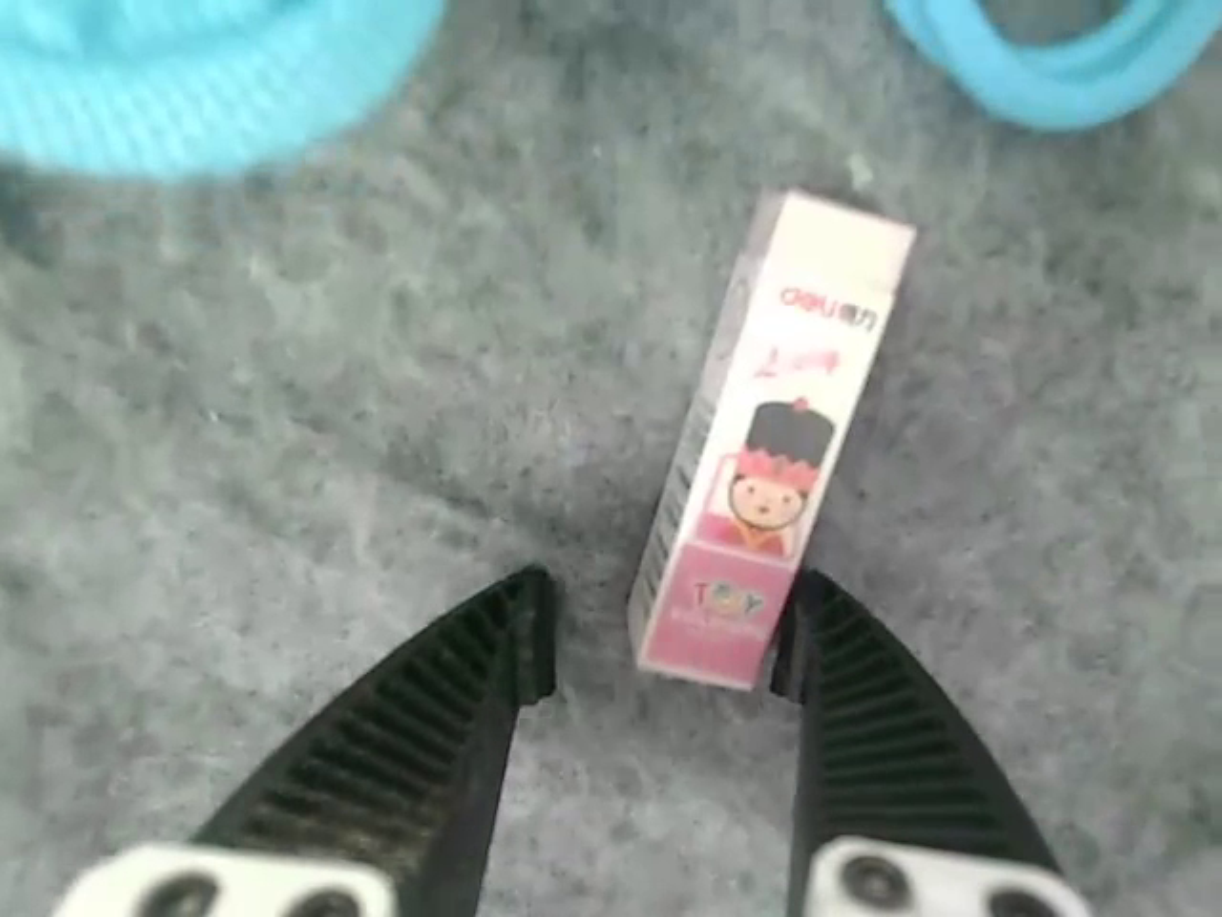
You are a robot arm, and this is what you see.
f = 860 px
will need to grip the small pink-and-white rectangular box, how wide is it 1.9cm
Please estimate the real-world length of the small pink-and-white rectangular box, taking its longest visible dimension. 5.9cm
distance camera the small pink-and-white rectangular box 9.6cm
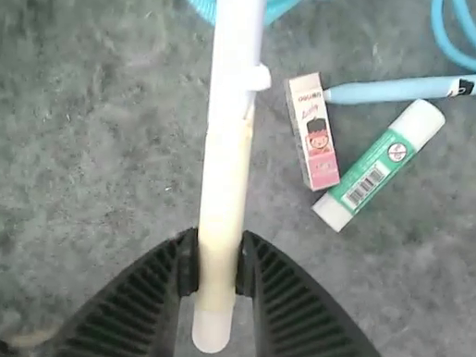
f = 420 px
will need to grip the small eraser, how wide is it 1.8cm
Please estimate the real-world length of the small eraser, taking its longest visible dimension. 5.9cm
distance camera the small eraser 21.3cm
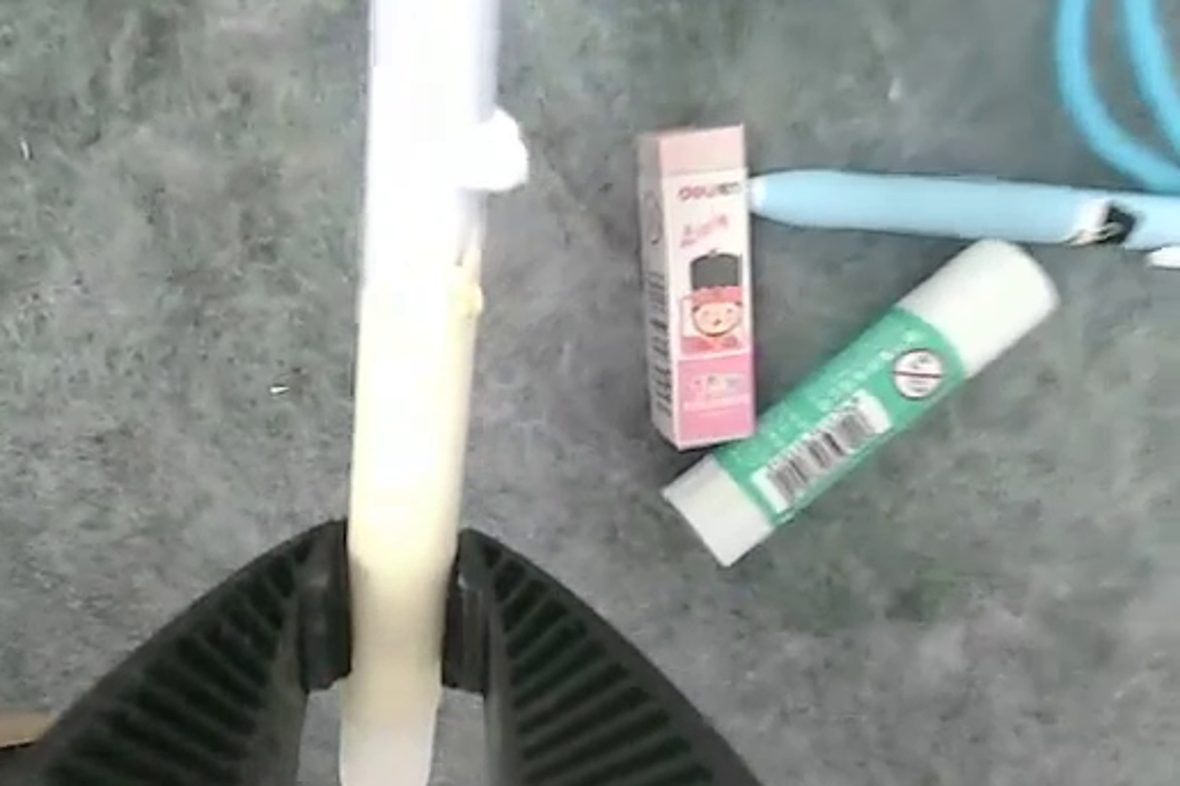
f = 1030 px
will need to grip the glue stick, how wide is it 1.8cm
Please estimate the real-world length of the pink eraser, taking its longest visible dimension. 5.9cm
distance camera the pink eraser 18.9cm
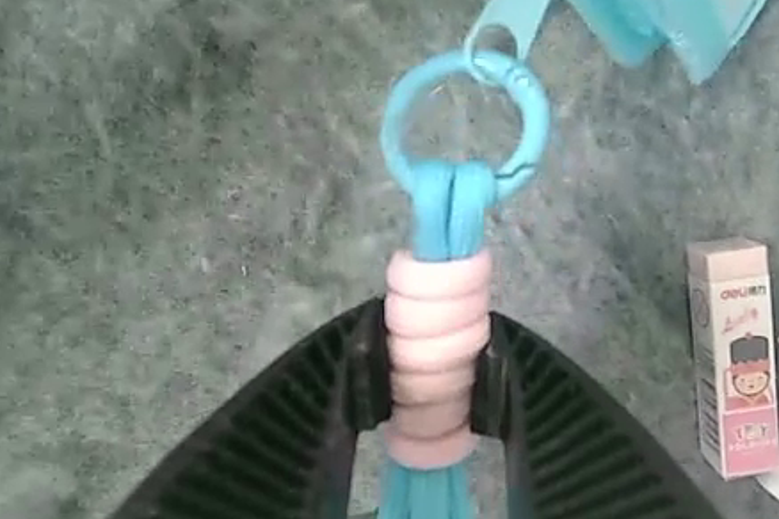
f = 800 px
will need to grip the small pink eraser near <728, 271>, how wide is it 2.0cm
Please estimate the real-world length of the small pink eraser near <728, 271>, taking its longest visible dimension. 6.1cm
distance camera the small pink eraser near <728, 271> 20.1cm
